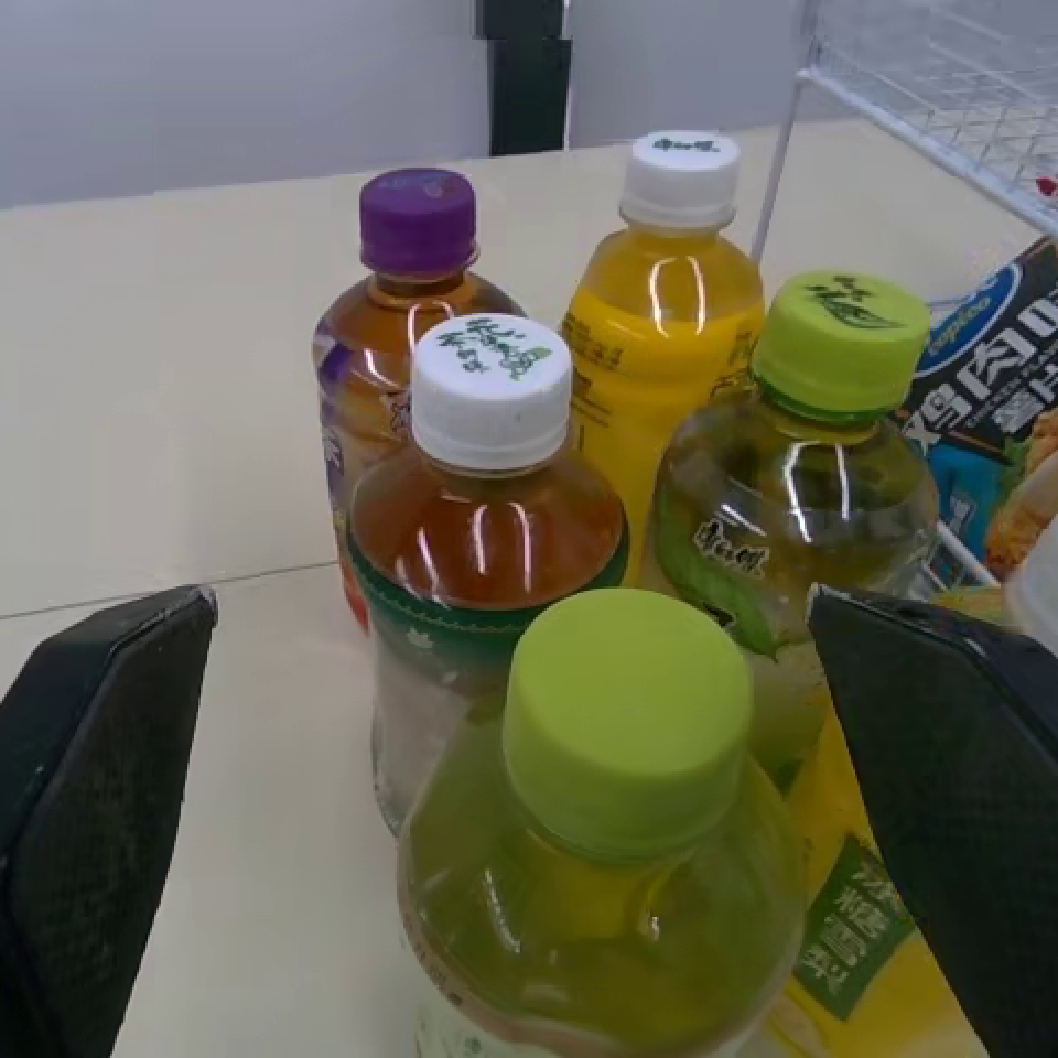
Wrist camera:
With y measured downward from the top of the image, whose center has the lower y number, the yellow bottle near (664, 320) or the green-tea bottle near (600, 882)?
the yellow bottle
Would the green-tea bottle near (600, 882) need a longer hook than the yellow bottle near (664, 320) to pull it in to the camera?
no
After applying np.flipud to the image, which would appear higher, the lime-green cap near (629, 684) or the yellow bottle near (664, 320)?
the lime-green cap
